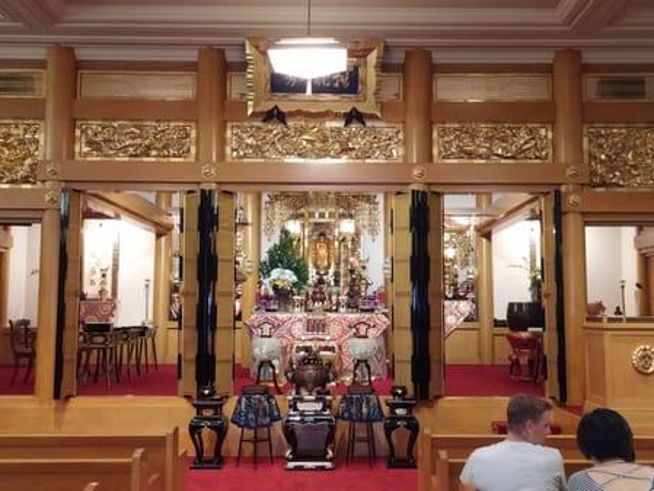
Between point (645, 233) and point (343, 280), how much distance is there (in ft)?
14.7

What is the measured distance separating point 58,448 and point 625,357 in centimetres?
423

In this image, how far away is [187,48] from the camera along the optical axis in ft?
21.1

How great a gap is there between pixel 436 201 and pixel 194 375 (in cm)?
272

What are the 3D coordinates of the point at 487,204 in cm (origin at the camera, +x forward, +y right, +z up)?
(1062, 250, 64)

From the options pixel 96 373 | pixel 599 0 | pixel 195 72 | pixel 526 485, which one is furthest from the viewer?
pixel 96 373

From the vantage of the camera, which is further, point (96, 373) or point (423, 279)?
point (96, 373)

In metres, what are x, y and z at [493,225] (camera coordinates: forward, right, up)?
(9.94, 2.43, 0.30)

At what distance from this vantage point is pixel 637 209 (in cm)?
622

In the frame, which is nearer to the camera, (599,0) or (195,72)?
(599,0)

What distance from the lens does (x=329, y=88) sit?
6.39 metres

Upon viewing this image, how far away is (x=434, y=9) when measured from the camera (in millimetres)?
6044

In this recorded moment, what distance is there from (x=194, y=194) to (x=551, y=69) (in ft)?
11.7

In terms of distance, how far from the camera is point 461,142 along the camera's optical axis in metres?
6.40

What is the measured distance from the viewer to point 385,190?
6334 millimetres

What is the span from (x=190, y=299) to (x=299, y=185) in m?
1.44

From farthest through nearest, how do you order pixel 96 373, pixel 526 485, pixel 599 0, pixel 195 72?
pixel 96 373
pixel 195 72
pixel 599 0
pixel 526 485

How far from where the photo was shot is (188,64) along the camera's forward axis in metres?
6.50

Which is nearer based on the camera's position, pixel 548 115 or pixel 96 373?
pixel 548 115

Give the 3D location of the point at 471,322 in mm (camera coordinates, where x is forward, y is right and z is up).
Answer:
(10729, 2273, -1216)

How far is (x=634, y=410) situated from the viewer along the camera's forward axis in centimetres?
537

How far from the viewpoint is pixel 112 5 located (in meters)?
6.09

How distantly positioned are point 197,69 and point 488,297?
6.10 meters
